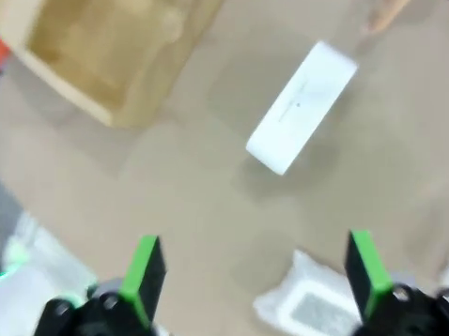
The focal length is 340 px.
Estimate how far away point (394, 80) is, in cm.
37.7
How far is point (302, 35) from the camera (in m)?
0.391
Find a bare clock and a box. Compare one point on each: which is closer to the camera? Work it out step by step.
Bare clock: at (301, 107), depth ≈ 32.3 cm
Box: at (118, 15), depth ≈ 42.3 cm
Comparison: 32.3 < 42.3
Answer: bare clock
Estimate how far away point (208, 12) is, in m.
0.386
